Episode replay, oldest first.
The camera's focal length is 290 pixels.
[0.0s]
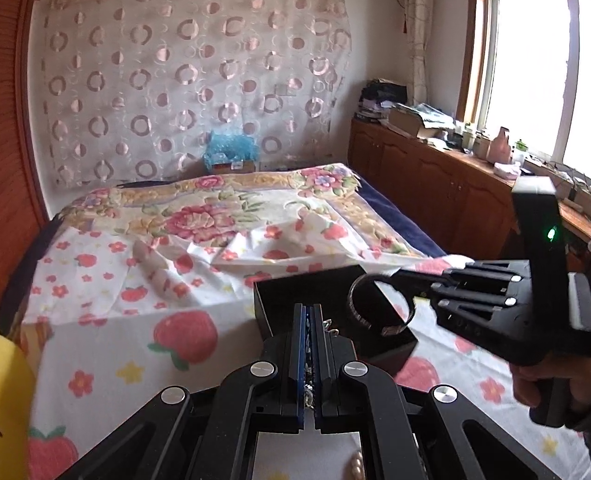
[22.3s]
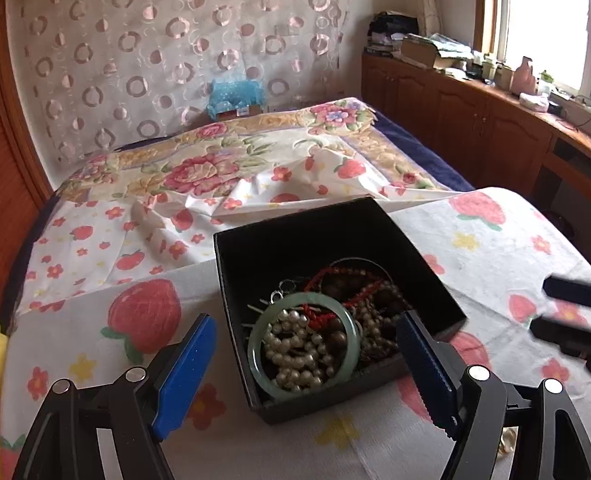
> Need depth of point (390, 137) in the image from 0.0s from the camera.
About 1.80 m
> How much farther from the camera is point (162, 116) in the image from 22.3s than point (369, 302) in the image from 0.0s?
1.33 m
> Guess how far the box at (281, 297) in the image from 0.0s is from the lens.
About 0.31 m
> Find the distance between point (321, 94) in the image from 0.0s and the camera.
About 1.93 m
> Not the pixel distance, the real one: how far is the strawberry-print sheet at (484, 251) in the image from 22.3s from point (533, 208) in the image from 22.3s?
About 0.16 m
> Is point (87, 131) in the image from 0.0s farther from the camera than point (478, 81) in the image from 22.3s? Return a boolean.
True
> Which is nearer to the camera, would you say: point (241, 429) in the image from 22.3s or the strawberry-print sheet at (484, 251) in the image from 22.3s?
Point (241, 429) in the image from 22.3s
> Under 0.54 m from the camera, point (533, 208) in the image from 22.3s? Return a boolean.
True
